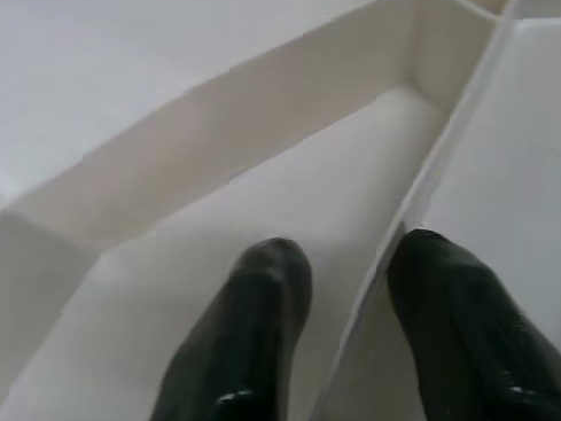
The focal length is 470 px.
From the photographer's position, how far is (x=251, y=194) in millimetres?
130

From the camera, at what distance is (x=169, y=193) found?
0.414 feet

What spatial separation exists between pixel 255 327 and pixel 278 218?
0.202 ft

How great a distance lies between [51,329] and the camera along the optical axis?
12.5 cm

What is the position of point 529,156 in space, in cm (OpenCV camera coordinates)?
(6.2, -1.4, 11.4)

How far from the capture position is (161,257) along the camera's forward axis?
0.128 metres

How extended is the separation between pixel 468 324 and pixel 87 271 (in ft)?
0.335

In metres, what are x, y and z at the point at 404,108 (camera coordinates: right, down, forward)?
(0.035, -0.029, 0.130)

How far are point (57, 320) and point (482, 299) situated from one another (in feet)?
0.355

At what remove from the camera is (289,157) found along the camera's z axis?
0.132m

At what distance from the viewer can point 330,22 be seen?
0.407 feet

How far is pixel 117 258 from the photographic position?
0.427 ft

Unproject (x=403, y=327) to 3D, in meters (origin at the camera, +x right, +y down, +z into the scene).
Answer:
(0.024, 0.023, 0.091)

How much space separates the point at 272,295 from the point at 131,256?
7.1 centimetres

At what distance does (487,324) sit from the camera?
63mm

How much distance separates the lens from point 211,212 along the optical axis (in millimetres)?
130
